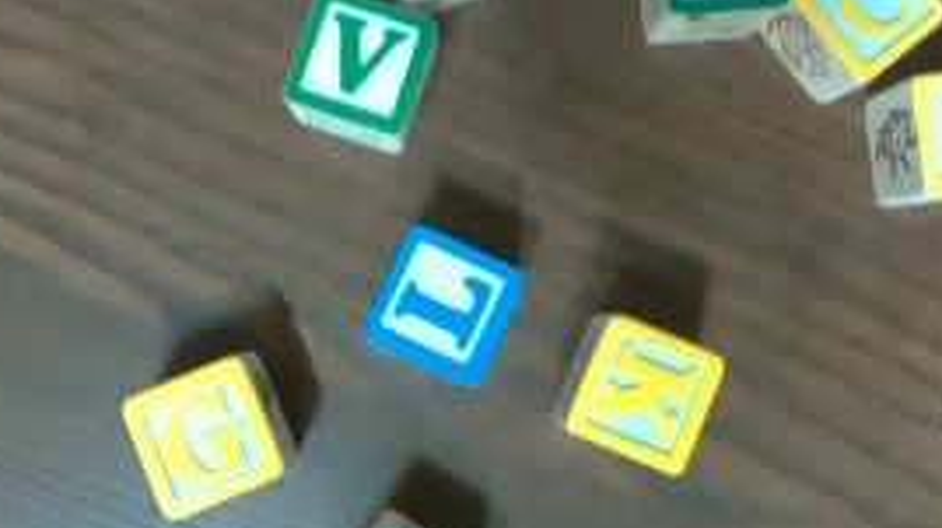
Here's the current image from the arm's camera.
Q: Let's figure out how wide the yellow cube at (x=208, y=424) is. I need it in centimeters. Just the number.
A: 3.3
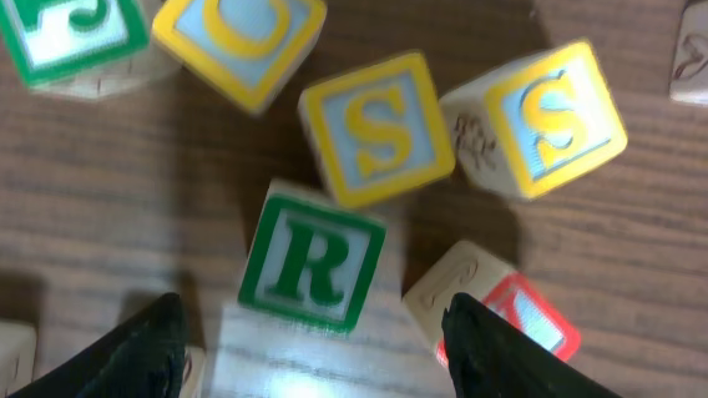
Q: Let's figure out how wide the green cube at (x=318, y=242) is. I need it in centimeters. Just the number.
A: 3.0
